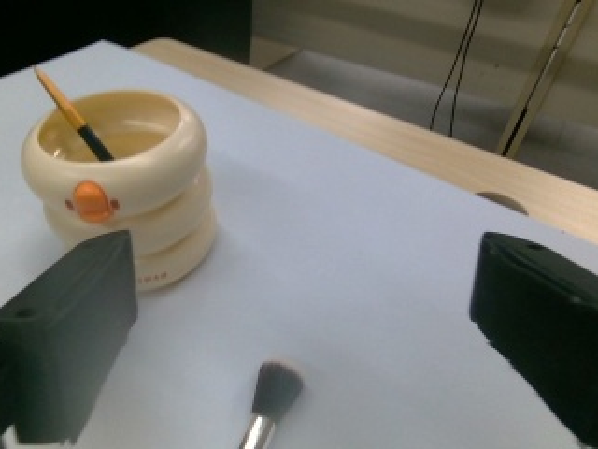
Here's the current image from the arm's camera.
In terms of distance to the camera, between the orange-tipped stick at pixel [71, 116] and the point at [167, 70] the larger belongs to the point at [167, 70].
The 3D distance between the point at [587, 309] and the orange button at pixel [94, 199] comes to 19.0 centimeters.
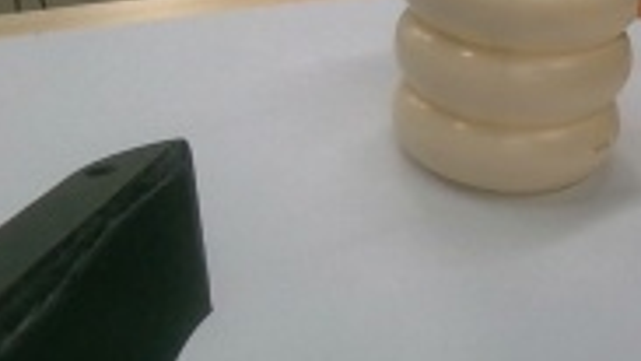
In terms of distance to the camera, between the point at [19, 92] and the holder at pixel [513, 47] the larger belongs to the point at [19, 92].
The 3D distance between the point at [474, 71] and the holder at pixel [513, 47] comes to 1.9 centimeters.
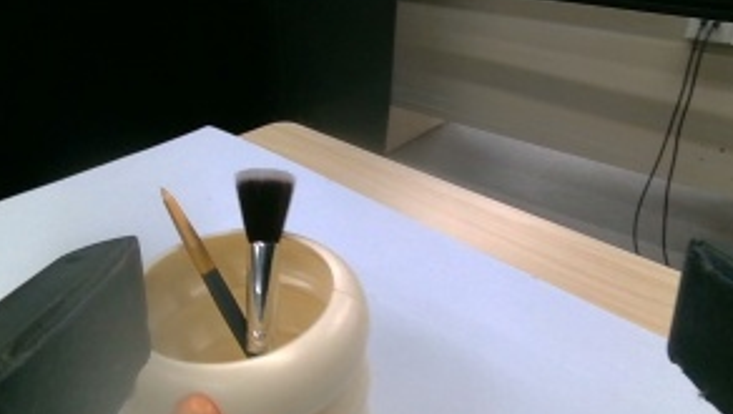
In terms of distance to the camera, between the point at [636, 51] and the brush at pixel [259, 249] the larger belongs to the point at [636, 51].
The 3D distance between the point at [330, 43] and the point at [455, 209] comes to 84.2 centimeters.
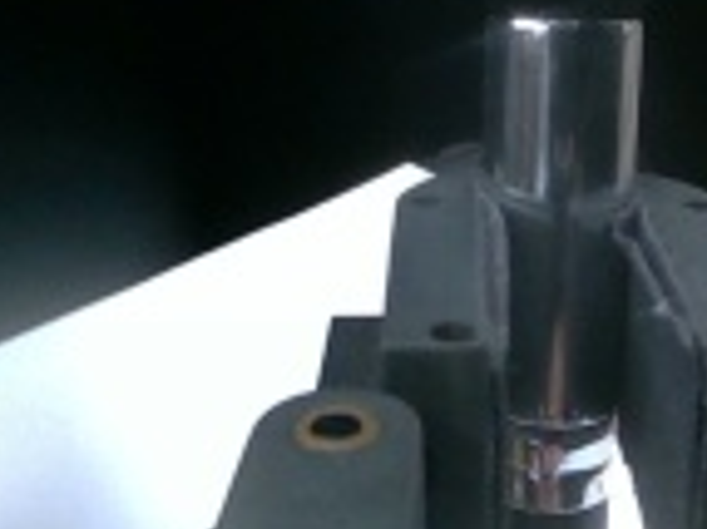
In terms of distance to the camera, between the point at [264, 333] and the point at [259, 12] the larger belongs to the point at [259, 12].
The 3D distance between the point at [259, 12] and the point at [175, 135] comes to 15.0 centimeters.
